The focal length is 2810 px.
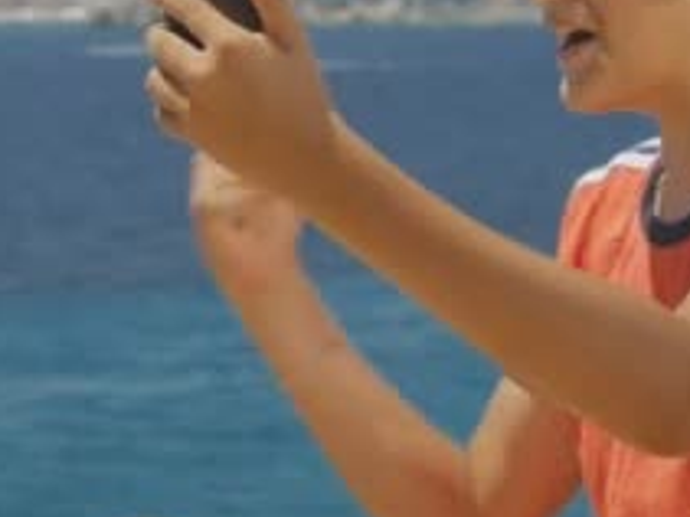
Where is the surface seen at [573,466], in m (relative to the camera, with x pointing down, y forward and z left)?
(0.18, 2.48, -0.20)

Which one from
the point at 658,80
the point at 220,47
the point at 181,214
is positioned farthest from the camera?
the point at 181,214

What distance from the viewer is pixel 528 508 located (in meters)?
2.48

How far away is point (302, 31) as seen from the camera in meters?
1.65

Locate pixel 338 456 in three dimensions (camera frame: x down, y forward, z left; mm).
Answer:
(172, 2454, 6)

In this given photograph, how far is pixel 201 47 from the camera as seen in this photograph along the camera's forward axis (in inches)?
66.8

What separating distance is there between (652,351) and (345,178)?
0.25 meters

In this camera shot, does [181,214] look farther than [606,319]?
Yes

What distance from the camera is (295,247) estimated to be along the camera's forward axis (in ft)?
7.65

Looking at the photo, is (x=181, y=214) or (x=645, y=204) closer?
(x=645, y=204)

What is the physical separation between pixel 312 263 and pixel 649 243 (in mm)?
28320

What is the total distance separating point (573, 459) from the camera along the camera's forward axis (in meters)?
2.47

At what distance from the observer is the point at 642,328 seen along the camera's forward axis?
1.78 m

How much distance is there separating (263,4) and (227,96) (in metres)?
0.07

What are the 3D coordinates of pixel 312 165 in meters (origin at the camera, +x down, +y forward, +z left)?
(-0.06, 1.67, 0.02)

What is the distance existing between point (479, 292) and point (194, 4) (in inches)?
9.7

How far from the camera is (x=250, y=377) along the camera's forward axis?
21.2m

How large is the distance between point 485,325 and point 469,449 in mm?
784

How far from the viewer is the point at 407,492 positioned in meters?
2.46

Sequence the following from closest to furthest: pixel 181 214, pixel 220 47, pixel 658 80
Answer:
pixel 220 47 → pixel 658 80 → pixel 181 214

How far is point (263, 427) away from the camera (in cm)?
1890

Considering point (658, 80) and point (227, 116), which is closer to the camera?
point (227, 116)

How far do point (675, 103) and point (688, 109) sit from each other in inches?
0.6
